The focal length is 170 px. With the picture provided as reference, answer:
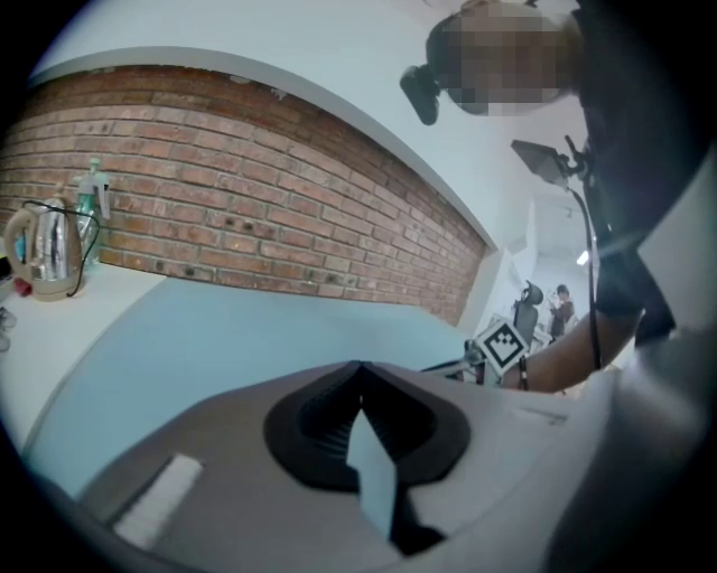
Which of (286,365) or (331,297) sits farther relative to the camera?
(331,297)

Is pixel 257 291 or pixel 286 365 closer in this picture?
pixel 286 365

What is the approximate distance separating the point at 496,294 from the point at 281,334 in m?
1.912

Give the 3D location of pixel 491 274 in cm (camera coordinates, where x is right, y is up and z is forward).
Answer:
(124.0, 6.8, 137.5)

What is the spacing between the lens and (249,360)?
0.849 ft

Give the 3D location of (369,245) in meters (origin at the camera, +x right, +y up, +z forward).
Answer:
(0.039, 0.155, 0.712)

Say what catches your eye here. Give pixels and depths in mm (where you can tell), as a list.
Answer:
- kettle (44, 252)
- brick wall (223, 213): 404 mm

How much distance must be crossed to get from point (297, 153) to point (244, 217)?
0.867ft

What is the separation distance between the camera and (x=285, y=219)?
0.509 meters

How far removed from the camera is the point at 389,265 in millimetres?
812

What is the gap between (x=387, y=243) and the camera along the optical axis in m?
0.761

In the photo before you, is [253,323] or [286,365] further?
[253,323]

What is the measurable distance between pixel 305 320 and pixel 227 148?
0.568 meters

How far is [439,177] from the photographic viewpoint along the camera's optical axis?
63.0 cm

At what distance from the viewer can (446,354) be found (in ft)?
1.687

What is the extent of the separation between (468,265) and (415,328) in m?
1.006

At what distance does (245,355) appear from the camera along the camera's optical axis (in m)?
0.267

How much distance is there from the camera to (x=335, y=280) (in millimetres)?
680
